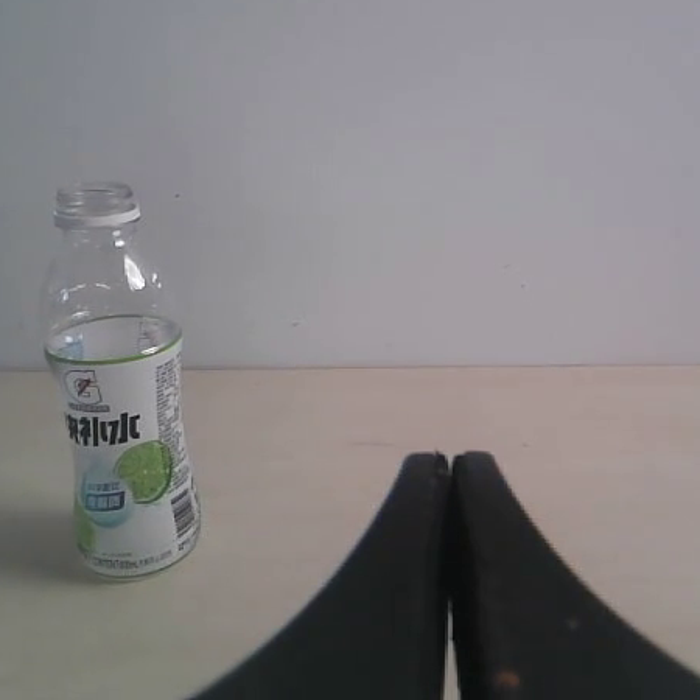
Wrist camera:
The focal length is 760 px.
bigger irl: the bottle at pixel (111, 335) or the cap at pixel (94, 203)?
bottle
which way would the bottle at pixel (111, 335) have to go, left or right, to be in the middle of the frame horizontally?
right
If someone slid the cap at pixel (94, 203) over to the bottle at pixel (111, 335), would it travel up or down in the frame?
down
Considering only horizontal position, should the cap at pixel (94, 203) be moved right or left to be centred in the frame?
right
